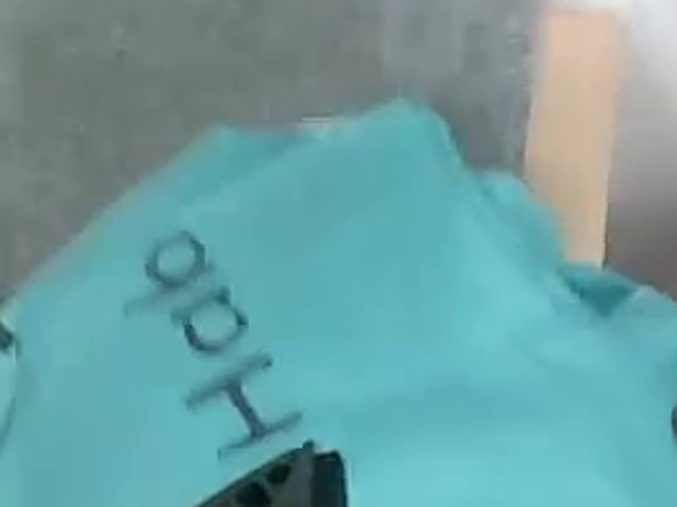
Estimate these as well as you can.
Need depth of the spot at (432, 72) from the camera. Measure in meters. Roughly is fine. Tell me briefly. Close to 0.35 metres.
Is it more than 0.53 metres from the camera to the spot at (16, 147)? (Y/N) N
How far from the camera would you say the spot at (96, 3) is, in meters? Roughly is fine. Tell me briefly. I'd say 0.36 metres.
Please tell me the depth of the spot at (132, 60) as seen from the camera. Measure in meters. Roughly is fine. Tell me briefly. Roughly 0.35 metres from the viewpoint.
